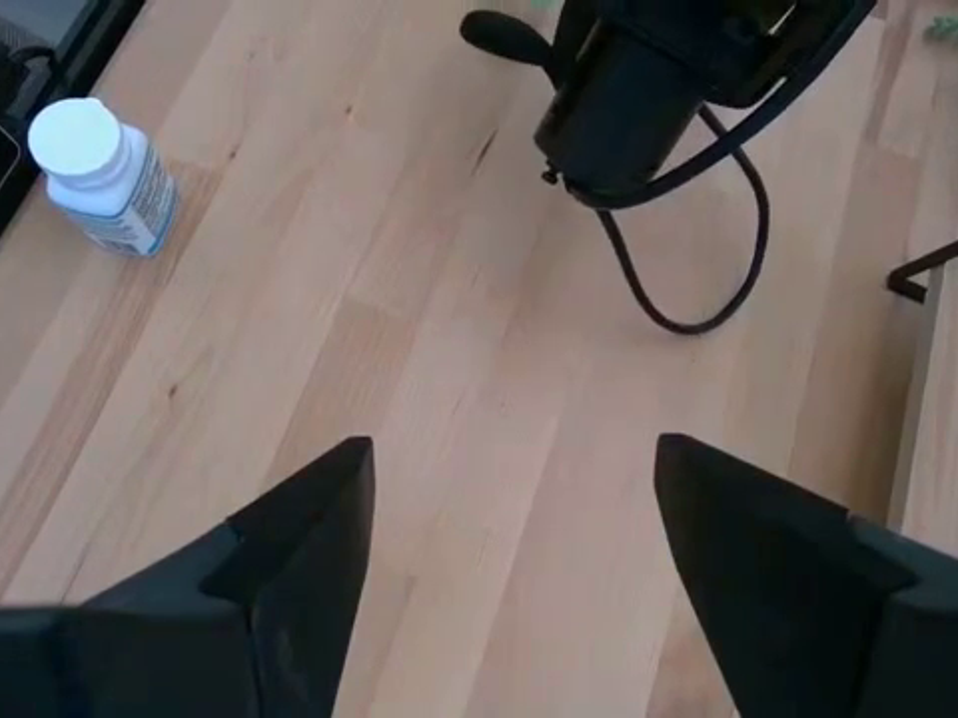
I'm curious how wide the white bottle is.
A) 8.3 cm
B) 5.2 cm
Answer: B) 5.2 cm
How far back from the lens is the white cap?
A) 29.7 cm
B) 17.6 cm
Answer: A) 29.7 cm
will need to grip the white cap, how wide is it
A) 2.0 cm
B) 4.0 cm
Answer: B) 4.0 cm
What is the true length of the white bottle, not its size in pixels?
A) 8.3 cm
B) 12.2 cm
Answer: A) 8.3 cm
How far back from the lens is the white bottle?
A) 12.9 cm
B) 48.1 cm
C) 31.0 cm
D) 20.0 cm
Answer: C) 31.0 cm
